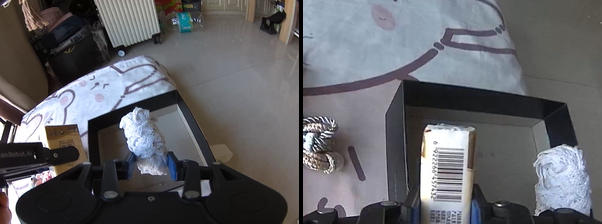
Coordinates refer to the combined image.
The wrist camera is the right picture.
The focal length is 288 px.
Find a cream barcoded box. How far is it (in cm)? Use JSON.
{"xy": [447, 183], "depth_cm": 12.6}
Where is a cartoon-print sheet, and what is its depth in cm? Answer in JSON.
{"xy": [354, 13], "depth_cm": 33.8}
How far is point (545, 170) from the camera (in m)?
0.198
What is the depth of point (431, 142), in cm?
12.5
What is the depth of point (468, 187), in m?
0.126
